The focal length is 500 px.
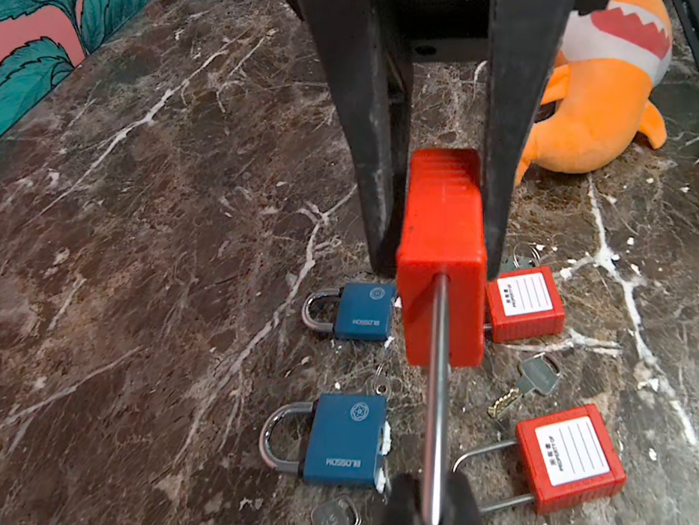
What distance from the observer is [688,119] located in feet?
1.329

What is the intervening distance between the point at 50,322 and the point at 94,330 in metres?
0.037

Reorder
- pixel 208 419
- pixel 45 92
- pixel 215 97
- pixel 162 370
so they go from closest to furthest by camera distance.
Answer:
pixel 208 419, pixel 162 370, pixel 215 97, pixel 45 92

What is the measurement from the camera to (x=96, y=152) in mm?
532

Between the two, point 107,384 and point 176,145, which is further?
point 176,145

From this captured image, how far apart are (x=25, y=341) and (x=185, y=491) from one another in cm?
17.4

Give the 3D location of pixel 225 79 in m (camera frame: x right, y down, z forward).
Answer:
(-0.135, -0.193, 0.578)

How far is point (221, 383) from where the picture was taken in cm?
34.6

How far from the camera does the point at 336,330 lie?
0.338 metres

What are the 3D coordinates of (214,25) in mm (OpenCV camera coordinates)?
(-171, -290, 670)

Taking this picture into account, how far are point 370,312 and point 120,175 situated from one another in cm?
29.6

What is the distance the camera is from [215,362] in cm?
35.6

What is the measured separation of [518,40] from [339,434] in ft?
0.754

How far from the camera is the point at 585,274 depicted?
33.5 cm

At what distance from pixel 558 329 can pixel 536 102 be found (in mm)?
226

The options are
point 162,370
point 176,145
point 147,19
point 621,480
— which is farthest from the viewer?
point 147,19

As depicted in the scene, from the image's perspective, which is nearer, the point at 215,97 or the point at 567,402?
the point at 567,402

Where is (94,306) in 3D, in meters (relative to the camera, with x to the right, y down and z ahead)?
(-0.180, 0.027, 0.408)

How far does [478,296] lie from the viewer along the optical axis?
0.117m

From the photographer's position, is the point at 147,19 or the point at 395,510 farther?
the point at 147,19

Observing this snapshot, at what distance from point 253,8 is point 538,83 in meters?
0.659

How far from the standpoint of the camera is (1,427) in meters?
0.361

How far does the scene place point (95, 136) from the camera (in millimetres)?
550
